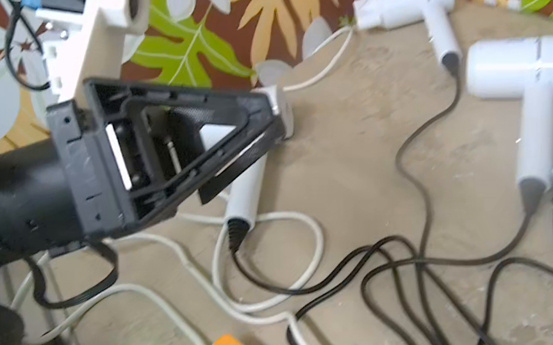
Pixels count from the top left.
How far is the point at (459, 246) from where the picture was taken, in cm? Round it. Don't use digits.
Thirty-nine centimetres.
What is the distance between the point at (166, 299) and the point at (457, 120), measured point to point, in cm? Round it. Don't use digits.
Thirty-eight centimetres.
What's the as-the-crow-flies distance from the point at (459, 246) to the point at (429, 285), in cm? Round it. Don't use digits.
Five centimetres.
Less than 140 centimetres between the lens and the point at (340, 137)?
Yes.
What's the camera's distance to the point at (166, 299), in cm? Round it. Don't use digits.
Forty-eight centimetres.
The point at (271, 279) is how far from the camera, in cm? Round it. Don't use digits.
Forty-five centimetres.
